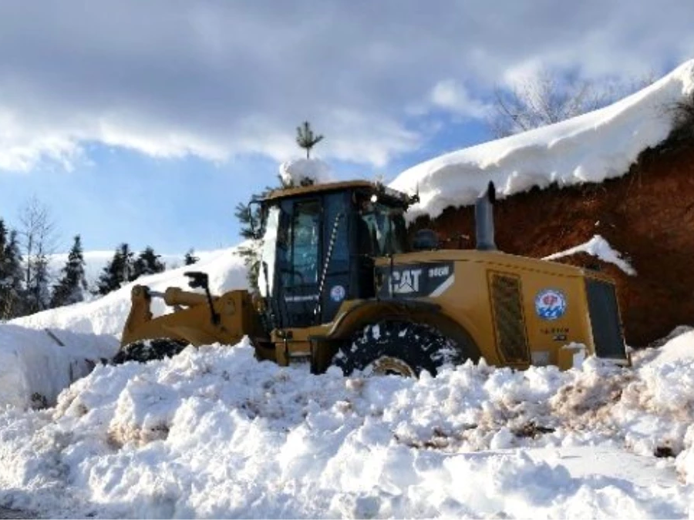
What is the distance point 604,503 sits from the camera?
3.77 metres

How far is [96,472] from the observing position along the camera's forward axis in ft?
19.7

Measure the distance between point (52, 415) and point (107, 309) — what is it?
57.2ft

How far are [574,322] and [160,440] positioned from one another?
14.8 ft

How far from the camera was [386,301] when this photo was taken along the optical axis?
8.44 metres

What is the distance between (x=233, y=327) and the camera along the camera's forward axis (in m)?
10.1

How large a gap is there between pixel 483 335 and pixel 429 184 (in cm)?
1032

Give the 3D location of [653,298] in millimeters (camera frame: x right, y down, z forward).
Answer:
(5870, 739, 15659)

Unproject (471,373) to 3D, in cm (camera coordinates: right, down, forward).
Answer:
(101, 92, 657)

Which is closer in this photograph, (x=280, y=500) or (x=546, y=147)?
(x=280, y=500)

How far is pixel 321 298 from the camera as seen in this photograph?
9206mm

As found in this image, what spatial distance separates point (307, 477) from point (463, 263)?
406cm

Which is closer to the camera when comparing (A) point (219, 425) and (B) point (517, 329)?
(A) point (219, 425)

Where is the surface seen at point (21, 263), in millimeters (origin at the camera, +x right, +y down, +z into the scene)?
(-17663, 168, 42977)

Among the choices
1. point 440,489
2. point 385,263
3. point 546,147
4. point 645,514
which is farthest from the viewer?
point 546,147

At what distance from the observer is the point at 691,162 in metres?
16.1

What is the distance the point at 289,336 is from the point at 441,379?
121 inches

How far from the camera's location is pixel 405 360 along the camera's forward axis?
7985 millimetres

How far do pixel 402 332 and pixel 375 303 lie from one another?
498 mm

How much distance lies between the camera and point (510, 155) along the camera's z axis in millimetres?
17476

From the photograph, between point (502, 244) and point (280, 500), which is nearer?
point (280, 500)

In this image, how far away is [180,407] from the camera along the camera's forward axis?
6.67 metres

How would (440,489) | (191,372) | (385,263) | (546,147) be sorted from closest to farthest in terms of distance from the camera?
1. (440,489)
2. (191,372)
3. (385,263)
4. (546,147)
